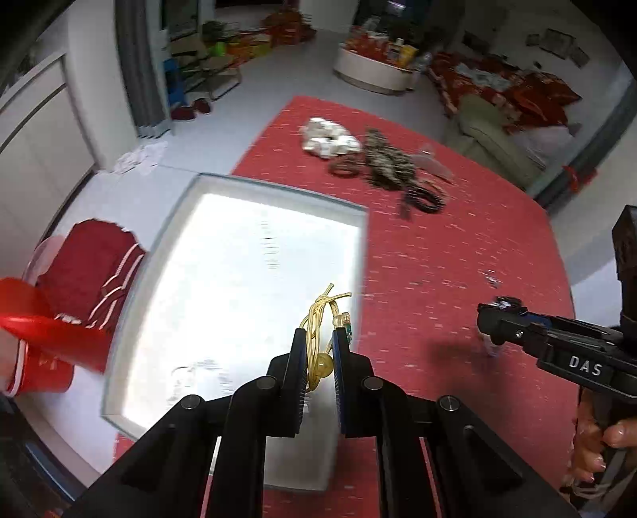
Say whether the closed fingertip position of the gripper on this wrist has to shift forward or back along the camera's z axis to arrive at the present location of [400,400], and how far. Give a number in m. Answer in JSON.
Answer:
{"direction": "back", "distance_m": 0.066}

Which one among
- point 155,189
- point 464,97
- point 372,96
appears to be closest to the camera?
point 155,189

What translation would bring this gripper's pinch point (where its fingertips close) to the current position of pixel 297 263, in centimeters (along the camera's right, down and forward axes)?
(-2.4, -4.4, 12.8)

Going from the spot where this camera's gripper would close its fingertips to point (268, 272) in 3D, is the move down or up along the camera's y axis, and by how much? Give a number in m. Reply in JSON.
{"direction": "up", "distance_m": 0.035}

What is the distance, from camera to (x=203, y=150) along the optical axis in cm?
108.6

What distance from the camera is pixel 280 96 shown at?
147.0 centimetres

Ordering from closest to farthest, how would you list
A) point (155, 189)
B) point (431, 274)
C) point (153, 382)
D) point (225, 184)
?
point (153, 382) → point (225, 184) → point (431, 274) → point (155, 189)

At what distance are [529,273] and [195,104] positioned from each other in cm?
189.3

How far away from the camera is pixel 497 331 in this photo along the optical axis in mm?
148

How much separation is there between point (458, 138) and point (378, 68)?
119.8 cm

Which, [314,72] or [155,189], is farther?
[314,72]

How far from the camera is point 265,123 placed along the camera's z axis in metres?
1.269

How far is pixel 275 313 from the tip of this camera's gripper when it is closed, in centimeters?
11.0

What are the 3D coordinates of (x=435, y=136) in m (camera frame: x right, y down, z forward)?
(0.930, -1.108, 1.631)

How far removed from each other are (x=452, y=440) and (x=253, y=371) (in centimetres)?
18.8

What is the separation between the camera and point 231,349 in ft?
0.681

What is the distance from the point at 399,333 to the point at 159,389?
0.824ft

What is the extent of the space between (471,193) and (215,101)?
1.769 meters

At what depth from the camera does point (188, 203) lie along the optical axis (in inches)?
9.70

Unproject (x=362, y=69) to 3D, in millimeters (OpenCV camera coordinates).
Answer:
(358, -1790, 1593)

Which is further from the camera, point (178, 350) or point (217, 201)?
point (217, 201)

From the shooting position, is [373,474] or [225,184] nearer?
[373,474]

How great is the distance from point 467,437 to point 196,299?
9.45 inches

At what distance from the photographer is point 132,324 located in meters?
0.181

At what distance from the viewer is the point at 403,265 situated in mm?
289

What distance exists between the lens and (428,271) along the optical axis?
0.293 metres

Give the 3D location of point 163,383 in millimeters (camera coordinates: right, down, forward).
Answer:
(-148, 103, 179)
